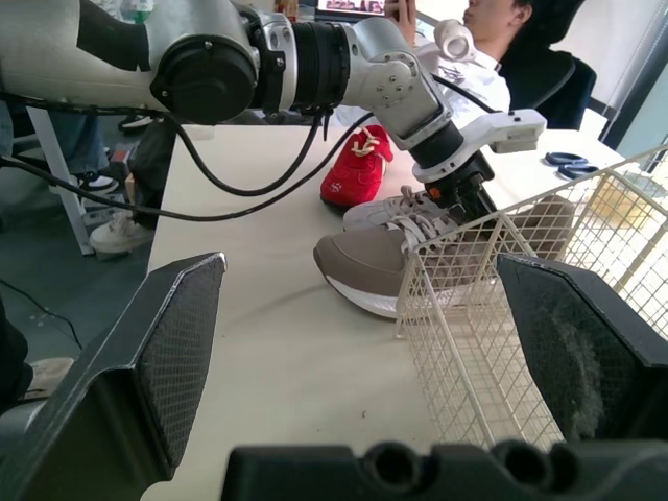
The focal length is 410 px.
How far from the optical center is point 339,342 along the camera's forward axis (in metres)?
0.365

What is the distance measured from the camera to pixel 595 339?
66 mm

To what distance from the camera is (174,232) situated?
450 mm

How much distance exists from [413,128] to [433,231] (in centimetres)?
9.8

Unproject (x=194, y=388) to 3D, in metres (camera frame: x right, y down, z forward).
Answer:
(-0.027, 0.028, 0.080)

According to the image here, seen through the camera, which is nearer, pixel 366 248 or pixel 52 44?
pixel 52 44

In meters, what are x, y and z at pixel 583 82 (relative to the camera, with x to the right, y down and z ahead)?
(0.599, -0.396, 0.966)

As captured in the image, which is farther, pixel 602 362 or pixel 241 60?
pixel 241 60

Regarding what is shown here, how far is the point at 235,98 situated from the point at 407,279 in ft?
0.605

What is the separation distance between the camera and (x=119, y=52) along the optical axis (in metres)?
0.258

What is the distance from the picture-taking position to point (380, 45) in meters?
0.313

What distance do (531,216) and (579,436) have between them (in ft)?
0.870

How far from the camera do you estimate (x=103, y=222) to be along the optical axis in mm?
1423

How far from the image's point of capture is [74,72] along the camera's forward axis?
252 millimetres

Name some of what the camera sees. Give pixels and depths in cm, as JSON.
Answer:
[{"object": "small red shoe", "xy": [357, 168], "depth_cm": 52.2}]

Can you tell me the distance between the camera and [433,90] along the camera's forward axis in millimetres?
347

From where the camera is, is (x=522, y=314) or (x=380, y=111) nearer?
(x=522, y=314)
